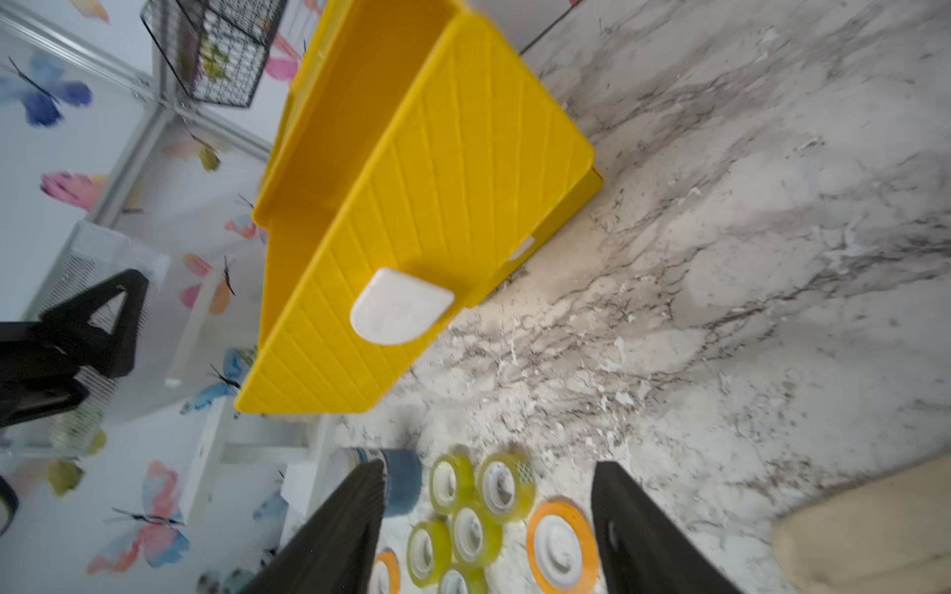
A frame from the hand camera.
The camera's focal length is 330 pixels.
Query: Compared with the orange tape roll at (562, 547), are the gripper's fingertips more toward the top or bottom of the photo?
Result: Top.
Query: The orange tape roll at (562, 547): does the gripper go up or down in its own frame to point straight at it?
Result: Down.
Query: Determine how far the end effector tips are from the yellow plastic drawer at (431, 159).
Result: Roughly 9.1 centimeters.
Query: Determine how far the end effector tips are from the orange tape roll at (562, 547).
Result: Roughly 19.2 centimeters.
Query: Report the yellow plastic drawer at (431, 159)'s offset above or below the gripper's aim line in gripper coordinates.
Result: Up by 7.7 centimeters.
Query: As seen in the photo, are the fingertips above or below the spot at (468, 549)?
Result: Above.
